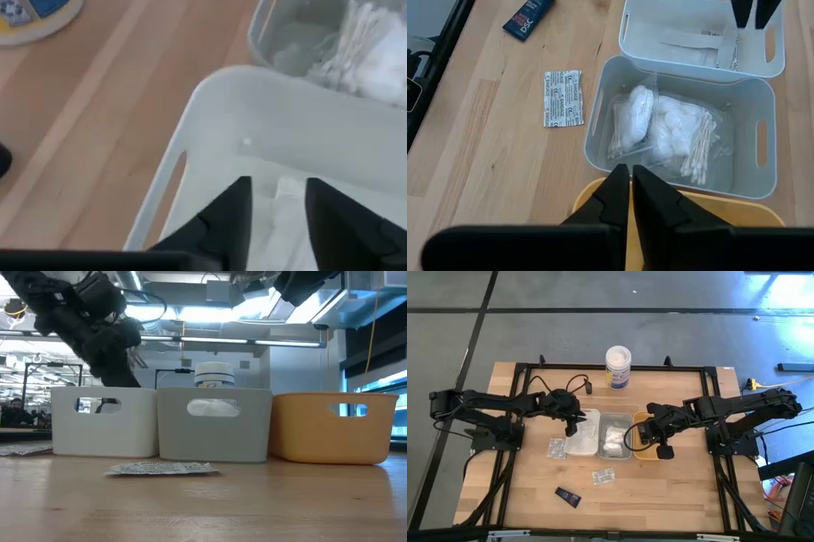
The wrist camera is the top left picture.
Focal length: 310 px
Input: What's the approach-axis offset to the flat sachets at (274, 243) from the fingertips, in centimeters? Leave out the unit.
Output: 4.9
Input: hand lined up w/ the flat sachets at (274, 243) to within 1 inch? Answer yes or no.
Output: no
